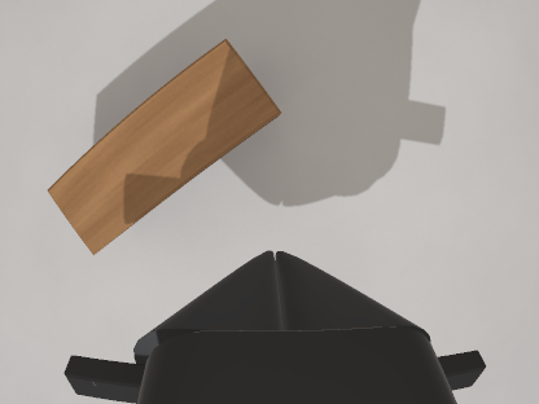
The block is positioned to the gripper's left.
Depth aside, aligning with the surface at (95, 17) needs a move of 6 cm to the left and 7 cm up.
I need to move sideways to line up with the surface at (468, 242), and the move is 8 cm to the right.
